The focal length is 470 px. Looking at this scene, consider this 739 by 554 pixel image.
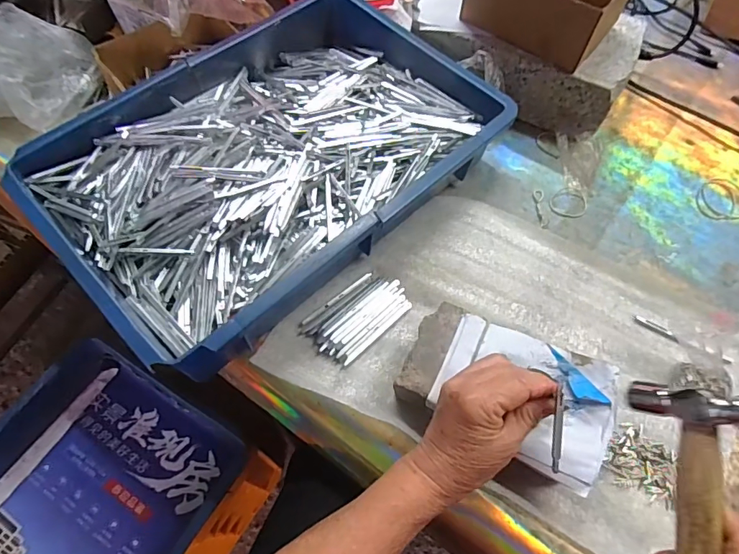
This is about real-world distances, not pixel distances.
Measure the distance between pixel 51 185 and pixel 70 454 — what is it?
14.63 inches

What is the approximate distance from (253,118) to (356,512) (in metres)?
0.384

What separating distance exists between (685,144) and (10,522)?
0.940 metres

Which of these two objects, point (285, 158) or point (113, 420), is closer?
point (285, 158)

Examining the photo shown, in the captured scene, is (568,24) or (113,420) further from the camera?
(113,420)

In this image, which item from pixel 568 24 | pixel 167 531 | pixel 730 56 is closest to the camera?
pixel 568 24

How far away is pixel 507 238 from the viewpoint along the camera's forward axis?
48.0 cm

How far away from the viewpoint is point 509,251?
47.4 cm

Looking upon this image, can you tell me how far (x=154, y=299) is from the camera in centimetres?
41.6

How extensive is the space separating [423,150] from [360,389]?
9.93 inches

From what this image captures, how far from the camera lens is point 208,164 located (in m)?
0.463

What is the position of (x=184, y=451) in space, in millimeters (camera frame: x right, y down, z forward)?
(-251, 237, 624)

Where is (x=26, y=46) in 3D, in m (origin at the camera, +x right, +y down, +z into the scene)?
(-0.379, -0.255, 0.521)

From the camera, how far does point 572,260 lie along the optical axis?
47.9 centimetres

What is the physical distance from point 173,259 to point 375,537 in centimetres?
30.1

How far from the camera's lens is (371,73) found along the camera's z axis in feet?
1.793

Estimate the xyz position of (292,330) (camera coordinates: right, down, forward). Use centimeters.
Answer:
(-7.2, 5.0, 43.5)

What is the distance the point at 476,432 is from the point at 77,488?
1.825 feet

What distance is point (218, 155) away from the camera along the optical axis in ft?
1.528

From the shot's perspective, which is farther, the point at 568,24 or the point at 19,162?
the point at 568,24

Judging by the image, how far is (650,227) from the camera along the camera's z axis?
0.510m

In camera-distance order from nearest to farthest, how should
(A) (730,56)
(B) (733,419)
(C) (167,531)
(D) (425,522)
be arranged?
(B) (733,419)
(D) (425,522)
(C) (167,531)
(A) (730,56)

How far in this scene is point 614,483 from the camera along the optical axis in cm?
38.7
